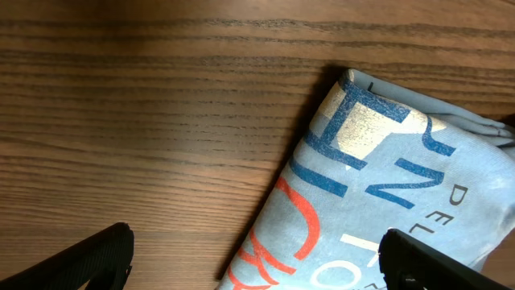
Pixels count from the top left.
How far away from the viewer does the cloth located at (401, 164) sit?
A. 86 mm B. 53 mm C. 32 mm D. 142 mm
D
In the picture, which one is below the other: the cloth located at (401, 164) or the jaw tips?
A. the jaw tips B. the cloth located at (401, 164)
A
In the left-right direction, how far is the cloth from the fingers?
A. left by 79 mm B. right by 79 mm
B
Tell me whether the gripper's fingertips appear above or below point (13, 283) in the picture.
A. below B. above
B
